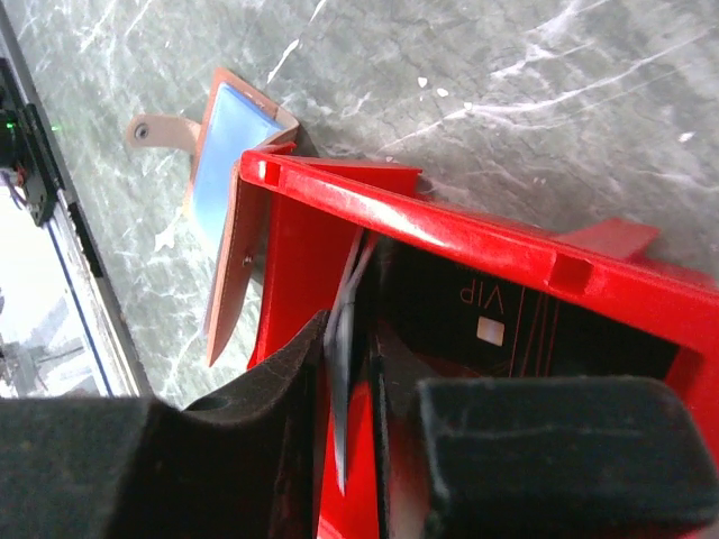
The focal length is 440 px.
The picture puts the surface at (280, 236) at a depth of 0.192 m.
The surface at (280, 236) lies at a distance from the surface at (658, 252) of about 0.142 m.
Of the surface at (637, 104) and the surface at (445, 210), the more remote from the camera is the surface at (637, 104).
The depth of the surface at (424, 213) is 0.103 m.
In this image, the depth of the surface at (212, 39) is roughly 0.267 m.
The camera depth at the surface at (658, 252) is 0.141 m.
